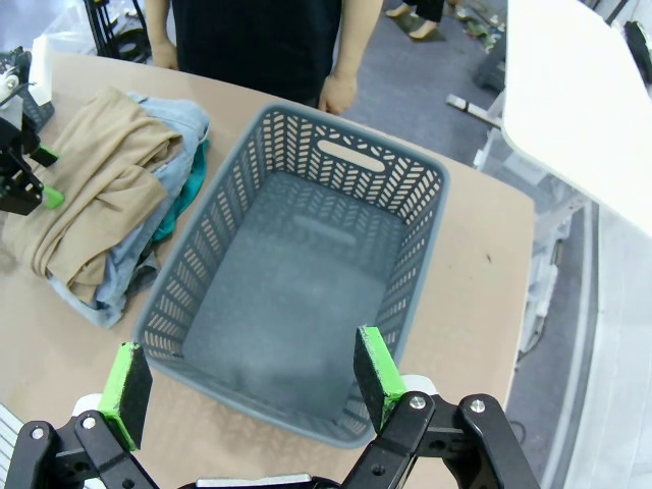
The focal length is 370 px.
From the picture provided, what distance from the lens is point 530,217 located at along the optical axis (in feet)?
1.704

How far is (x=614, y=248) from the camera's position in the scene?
55.96 inches

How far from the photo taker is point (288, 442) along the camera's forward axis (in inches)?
14.60

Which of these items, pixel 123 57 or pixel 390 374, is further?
pixel 123 57

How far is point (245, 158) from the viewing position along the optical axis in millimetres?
382

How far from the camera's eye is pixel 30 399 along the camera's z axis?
1.114ft

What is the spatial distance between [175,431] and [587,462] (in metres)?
1.570

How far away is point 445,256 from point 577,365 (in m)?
1.391

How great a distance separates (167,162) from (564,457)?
1737 mm

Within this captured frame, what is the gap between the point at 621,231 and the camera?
1.393 metres

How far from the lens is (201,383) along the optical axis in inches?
11.08

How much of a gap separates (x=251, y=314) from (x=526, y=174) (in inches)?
66.42

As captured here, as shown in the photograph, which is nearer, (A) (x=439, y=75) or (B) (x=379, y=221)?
(B) (x=379, y=221)

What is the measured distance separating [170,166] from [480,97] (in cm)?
197.4

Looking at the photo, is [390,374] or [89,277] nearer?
[390,374]

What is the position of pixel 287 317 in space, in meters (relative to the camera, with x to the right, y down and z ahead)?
(-0.044, 0.076, 0.423)

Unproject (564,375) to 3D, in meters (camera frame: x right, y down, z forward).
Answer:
(1.062, 0.551, 1.335)

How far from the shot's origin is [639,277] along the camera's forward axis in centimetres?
118.4

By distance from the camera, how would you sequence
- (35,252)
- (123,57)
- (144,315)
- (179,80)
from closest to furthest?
1. (144,315)
2. (35,252)
3. (179,80)
4. (123,57)

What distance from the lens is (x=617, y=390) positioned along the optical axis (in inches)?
42.68

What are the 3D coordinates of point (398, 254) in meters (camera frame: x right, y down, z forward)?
(0.091, 0.004, 0.455)

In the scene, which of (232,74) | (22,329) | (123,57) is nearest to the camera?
(22,329)

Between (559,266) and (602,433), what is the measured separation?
817 millimetres
